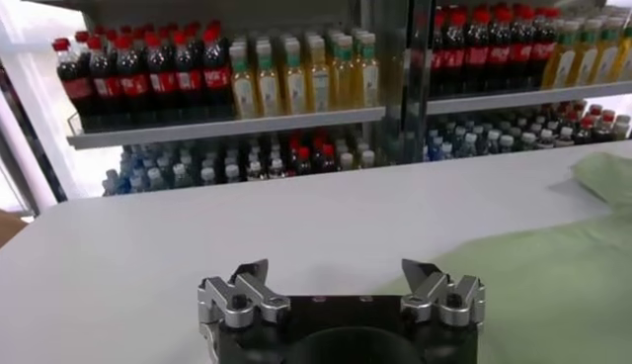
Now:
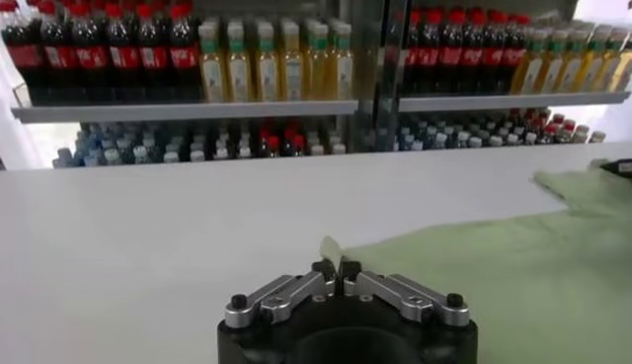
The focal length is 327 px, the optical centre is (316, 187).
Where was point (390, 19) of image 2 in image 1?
[414, 24]
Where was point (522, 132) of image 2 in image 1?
[557, 126]
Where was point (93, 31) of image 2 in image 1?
[134, 60]
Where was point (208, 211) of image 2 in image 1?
[260, 230]
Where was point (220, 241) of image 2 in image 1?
[275, 259]
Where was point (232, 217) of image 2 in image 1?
[283, 235]
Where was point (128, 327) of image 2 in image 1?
[207, 341]
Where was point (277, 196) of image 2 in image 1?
[322, 212]
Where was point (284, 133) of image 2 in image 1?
[313, 142]
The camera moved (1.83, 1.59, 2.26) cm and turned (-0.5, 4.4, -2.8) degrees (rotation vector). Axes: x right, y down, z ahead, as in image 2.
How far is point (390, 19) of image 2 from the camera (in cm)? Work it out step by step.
Same point in image 1: (414, 24)
Lens distortion: small
Corrected for the turn = (414, 24) rotated by (0.5, -4.4, 2.8) degrees = (395, 28)
Disparity in y = 28 - 19 = 9 px, too small to triangulate
Depth: about 76.6 cm
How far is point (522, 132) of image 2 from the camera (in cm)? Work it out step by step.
Same point in image 1: (557, 126)
Lens distortion: small
Corrected for the turn = (557, 126) rotated by (0.5, -4.4, 2.8) degrees = (523, 137)
Disparity in y = 137 - 132 = 5 px, too small to triangulate
Depth: about 117.4 cm
